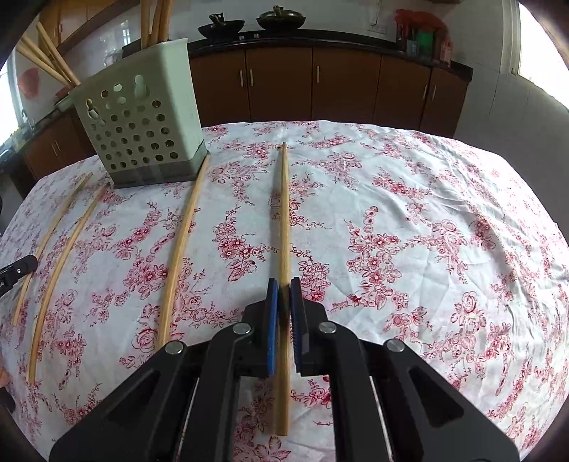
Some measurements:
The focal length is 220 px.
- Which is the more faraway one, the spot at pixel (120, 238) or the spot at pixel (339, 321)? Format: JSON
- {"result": "spot at pixel (120, 238)"}
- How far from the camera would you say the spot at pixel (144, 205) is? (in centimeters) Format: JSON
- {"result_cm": 18.7}
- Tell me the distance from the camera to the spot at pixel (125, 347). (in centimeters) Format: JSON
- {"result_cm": 10.0}
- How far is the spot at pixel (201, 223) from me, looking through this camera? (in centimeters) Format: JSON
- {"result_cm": 16.9}
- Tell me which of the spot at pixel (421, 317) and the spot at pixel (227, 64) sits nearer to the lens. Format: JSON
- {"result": "spot at pixel (421, 317)"}
